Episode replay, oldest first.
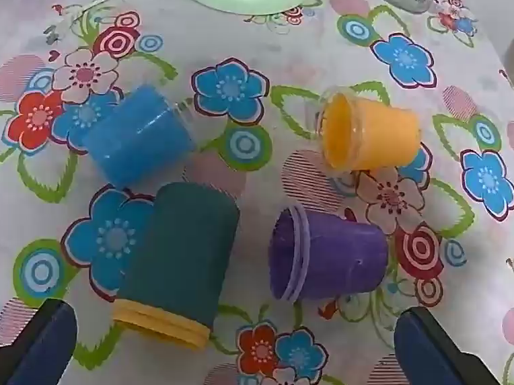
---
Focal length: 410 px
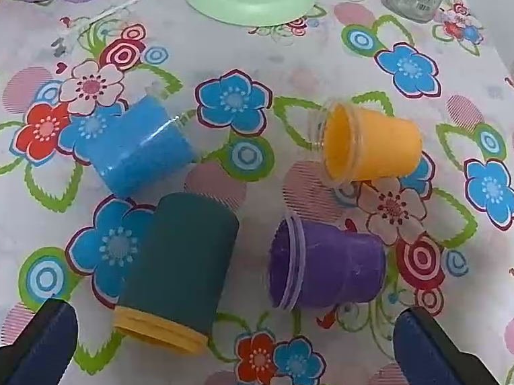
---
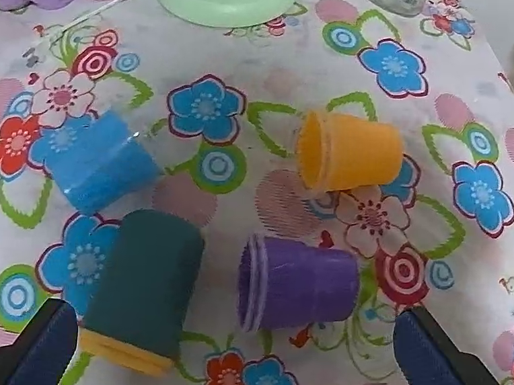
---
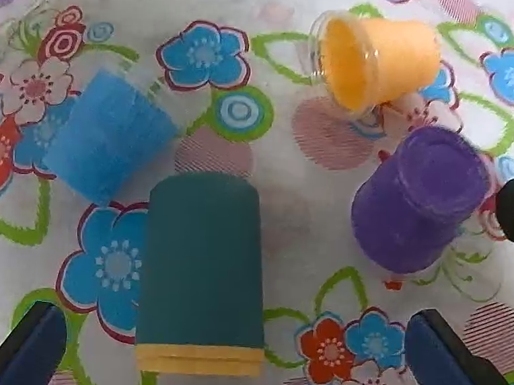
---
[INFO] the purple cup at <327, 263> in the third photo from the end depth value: 263 millimetres
